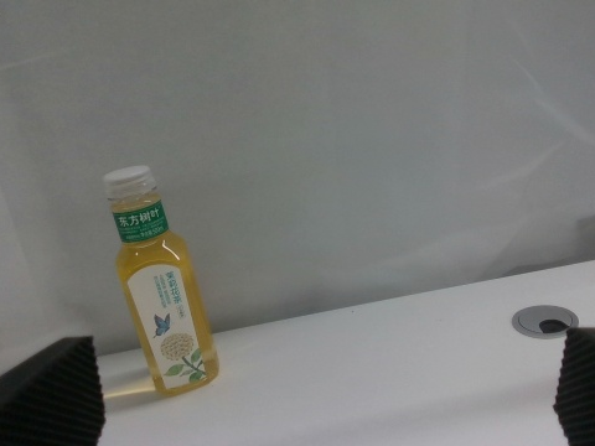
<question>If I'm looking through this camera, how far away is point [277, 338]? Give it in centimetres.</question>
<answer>Around 59.4 centimetres.</answer>
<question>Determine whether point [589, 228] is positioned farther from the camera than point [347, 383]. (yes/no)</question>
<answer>Yes.</answer>
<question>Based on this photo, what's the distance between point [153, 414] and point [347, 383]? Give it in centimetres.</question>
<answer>Straight line: 17.8 centimetres.</answer>
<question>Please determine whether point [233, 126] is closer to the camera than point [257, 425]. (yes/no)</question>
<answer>No.</answer>
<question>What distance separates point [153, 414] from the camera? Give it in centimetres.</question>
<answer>Maybe 51.3 centimetres.</answer>
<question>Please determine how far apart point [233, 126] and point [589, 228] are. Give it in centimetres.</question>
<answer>Estimated: 42.5 centimetres.</answer>
